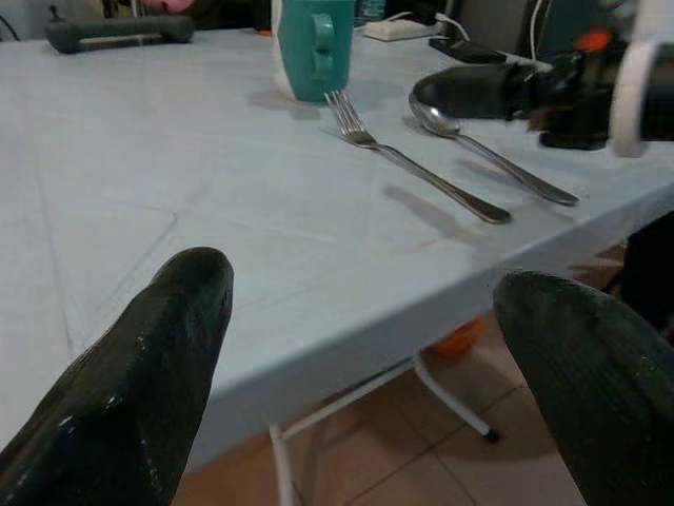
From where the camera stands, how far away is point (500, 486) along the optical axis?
84.4cm

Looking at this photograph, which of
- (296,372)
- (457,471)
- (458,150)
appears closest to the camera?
(296,372)

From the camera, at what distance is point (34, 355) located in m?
0.161

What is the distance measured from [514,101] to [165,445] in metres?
0.278

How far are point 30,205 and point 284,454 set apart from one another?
2.122 feet

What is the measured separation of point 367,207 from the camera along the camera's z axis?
0.264 m

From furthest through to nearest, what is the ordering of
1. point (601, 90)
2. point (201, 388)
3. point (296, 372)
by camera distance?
point (601, 90)
point (296, 372)
point (201, 388)

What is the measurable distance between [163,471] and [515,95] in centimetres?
27.9

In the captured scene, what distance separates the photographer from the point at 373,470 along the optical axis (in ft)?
2.825

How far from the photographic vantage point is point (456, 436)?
3.013 feet

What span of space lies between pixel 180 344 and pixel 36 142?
35.1 centimetres

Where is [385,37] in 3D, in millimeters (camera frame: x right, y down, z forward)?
(85, -384, 770)

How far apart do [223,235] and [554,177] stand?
0.768 feet

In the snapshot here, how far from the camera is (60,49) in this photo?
1.919ft

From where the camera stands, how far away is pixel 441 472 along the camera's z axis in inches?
33.90

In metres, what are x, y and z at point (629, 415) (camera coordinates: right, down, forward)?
(0.041, 0.024, 0.061)

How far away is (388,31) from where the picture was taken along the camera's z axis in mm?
769

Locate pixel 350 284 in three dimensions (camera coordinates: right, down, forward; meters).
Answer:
(0.005, 0.016, 0.205)

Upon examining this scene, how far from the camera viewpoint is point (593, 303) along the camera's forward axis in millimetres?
76

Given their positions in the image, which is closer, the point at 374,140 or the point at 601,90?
the point at 601,90

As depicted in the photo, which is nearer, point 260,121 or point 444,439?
point 260,121

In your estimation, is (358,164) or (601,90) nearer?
(601,90)

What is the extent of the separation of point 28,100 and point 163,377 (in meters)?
0.484
